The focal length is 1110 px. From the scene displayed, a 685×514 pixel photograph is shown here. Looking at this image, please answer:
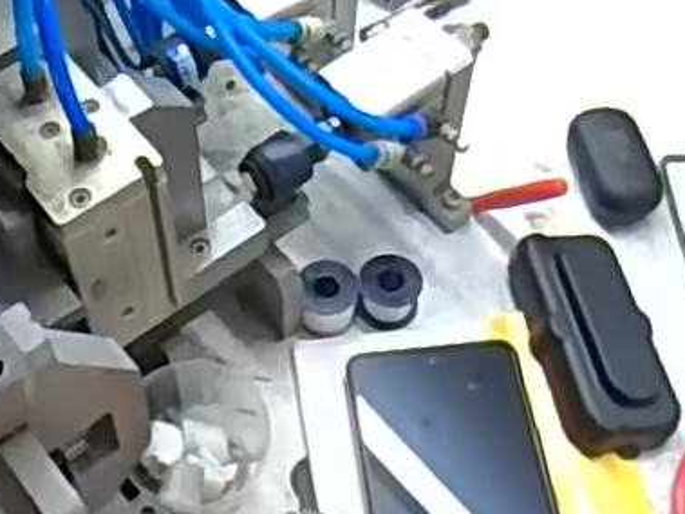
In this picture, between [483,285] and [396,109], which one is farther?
[483,285]

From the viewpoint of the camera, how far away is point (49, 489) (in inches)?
12.55

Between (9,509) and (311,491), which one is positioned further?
(311,491)

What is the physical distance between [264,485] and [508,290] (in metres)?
0.153

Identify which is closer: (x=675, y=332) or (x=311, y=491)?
(x=311, y=491)

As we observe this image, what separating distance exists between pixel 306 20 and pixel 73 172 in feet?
0.642

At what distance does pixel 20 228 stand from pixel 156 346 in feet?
0.431

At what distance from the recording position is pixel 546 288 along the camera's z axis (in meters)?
0.532

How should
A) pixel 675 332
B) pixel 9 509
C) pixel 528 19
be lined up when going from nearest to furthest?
pixel 9 509, pixel 675 332, pixel 528 19

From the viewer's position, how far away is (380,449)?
1.642ft

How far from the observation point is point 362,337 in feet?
1.755

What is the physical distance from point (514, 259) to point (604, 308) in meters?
0.052

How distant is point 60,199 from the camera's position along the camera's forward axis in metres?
0.349

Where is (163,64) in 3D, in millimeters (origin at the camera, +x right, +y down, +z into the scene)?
(-81, -87, 495)

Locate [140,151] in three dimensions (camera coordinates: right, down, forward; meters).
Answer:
(-0.067, -0.035, 0.361)

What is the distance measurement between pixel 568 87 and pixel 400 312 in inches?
6.92

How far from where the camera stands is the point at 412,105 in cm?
48.5

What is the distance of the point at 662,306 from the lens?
0.560 metres

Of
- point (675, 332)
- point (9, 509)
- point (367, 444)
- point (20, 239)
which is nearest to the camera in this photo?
point (9, 509)

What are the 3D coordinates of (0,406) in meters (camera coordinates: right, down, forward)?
(-0.092, 0.040, 0.293)

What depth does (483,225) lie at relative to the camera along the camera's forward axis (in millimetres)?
580

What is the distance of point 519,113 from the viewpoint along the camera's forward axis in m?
0.623

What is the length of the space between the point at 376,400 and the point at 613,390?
0.335 feet
